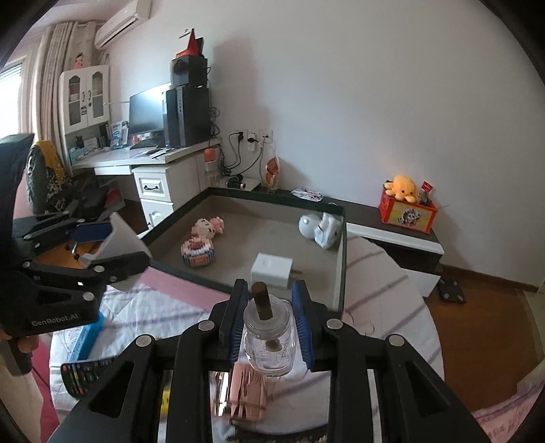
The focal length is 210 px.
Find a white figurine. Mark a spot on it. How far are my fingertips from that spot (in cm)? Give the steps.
Where the fingertips would meet: pixel (270, 291), depth ≈ 12.9 cm
White figurine: pixel (309, 222), depth ≈ 33.9 cm
Forward = object depth - fingertip depth = 33.9 - 12.9 = 21.0 cm
Right of the fingertips ≈ 6.6 cm
Down from the fingertips ≈ -5.5 cm
Total distance = √(forward² + right² + down²) = √(21.0² + 6.6² + (-5.5)²) = 22.7 cm
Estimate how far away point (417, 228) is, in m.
0.974
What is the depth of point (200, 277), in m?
0.213
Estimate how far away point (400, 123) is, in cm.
90.2
